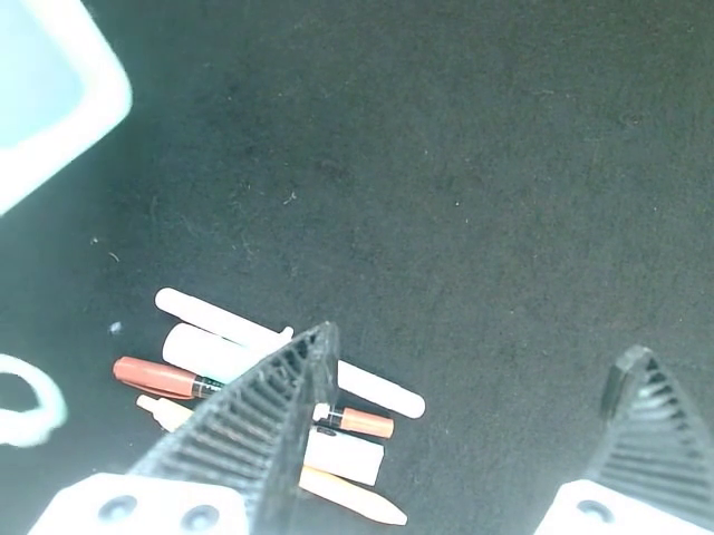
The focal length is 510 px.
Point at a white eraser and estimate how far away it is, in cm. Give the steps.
Pixel: (346, 456)
Edge pixels: (336, 475), (349, 435)
Size in the image = √((349 - 336)² + (475 - 435)²) = 42 px
True size ≈ 1.9 cm
Distance = focal length × true size / size in the image = 510 × 1.9 / 42 = 23.1 cm
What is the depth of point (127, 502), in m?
0.097
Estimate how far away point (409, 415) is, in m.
0.245
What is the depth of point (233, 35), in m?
0.270
